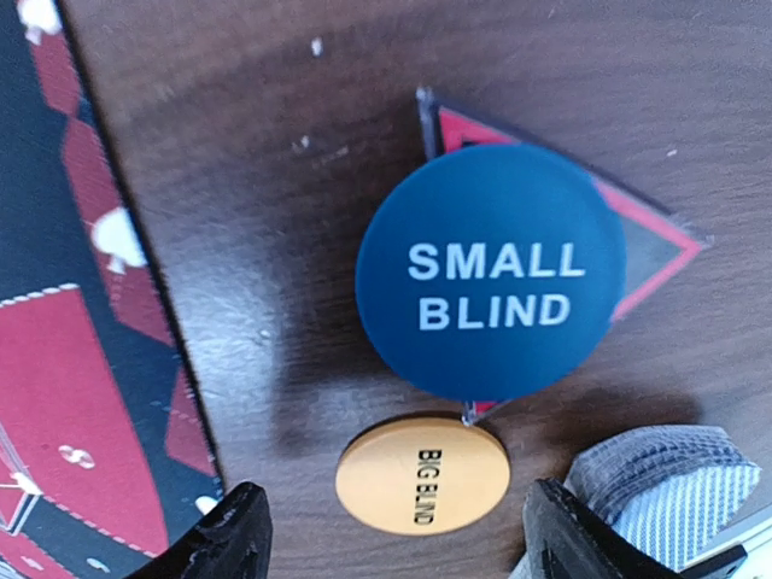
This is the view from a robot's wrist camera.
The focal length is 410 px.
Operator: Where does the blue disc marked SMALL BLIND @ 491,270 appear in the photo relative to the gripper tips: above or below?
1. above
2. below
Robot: 1. above
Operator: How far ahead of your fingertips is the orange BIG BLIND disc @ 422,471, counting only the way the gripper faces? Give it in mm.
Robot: 11 millimeters
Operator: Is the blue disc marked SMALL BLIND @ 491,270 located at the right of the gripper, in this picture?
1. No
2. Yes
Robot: 2. Yes
